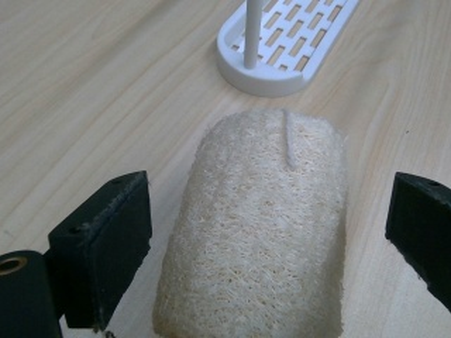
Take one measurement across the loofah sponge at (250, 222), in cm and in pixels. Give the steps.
Actual span ≈ 5.6 cm
Endpoints: (176, 222), (342, 224)
Apparent span = √((342 − 176)² + (224 − 222)²) = 166 px
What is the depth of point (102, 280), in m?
0.067
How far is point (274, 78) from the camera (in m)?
0.179
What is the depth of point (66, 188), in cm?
16.0
